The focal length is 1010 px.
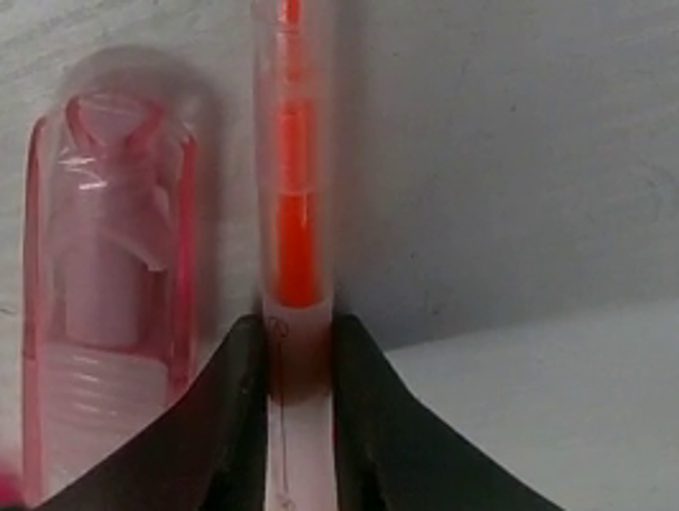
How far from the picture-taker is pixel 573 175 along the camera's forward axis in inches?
5.09

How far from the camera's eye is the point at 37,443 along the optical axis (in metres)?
0.157

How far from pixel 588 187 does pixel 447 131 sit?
0.020 meters

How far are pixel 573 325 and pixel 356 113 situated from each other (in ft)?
0.157

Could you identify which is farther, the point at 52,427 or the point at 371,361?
the point at 52,427

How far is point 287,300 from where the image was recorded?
0.138m

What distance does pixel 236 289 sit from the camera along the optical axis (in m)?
0.145

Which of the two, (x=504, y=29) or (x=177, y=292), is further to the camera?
(x=177, y=292)

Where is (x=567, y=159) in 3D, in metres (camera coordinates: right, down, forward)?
(0.029, -0.012, 0.128)

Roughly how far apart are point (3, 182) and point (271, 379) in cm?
4.7

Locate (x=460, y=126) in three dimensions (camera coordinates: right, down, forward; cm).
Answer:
(1.5, -1.6, 12.5)

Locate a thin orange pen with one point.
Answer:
(292, 205)

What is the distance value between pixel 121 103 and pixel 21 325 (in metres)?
0.049

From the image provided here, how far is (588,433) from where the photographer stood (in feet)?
0.532

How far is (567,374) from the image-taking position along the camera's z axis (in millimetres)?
154

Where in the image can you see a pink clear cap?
(105, 272)

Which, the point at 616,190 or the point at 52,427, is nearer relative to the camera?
the point at 616,190

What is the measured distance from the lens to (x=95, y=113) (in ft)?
0.395

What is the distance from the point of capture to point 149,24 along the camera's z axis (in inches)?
4.63
